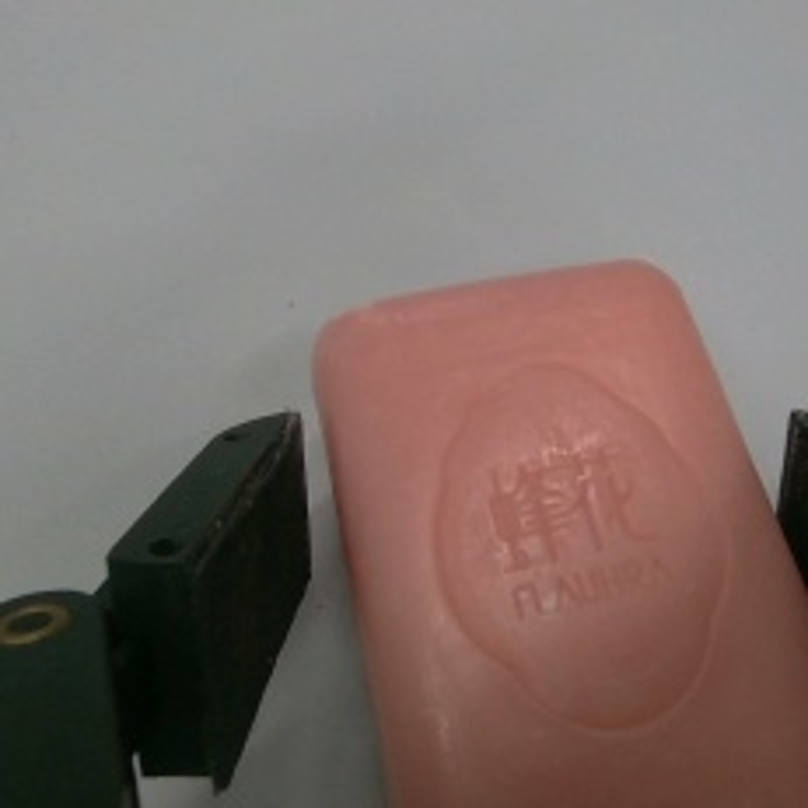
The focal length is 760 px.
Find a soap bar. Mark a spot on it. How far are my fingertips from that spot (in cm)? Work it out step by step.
Where the fingertips would meet: at (526, 470), depth ~ 11.4 cm
Soap bar: at (606, 690), depth ~ 8.1 cm
Forward = object depth - fingertip depth = 8.1 - 11.4 = -3.3 cm
Right of the fingertips ~ 0.6 cm
Down from the fingertips ~ 2.1 cm
Distance = sqrt(forward**2 + right**2 + down**2) = sqrt((-3.3)**2 + 0.6**2 + 2.1**2) = 4.0 cm
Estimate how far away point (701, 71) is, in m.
0.16
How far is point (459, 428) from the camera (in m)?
0.09
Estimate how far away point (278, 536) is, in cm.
8.5
